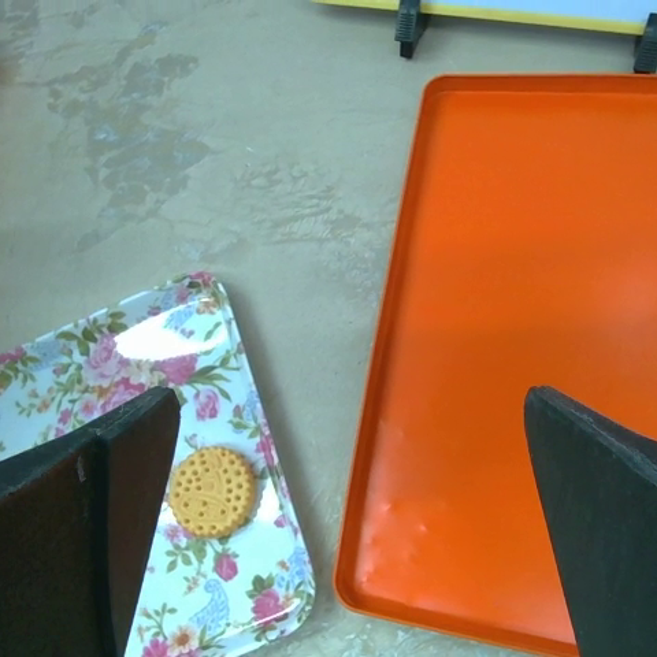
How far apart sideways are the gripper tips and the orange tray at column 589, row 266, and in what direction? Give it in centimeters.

right: 13.2 centimeters

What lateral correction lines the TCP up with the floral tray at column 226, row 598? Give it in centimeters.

left: 6.6 centimeters

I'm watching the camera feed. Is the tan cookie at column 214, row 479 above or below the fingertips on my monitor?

below

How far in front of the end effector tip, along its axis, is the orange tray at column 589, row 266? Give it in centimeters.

15.6 centimeters

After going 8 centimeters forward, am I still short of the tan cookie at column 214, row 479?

nope

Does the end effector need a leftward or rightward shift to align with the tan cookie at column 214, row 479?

left

